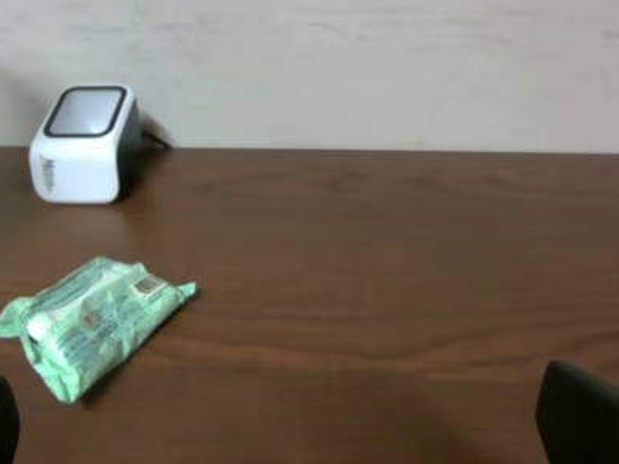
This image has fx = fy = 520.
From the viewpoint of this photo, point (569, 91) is 576 mm away.
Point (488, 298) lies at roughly 381 mm from the camera.
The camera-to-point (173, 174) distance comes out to 549 mm.
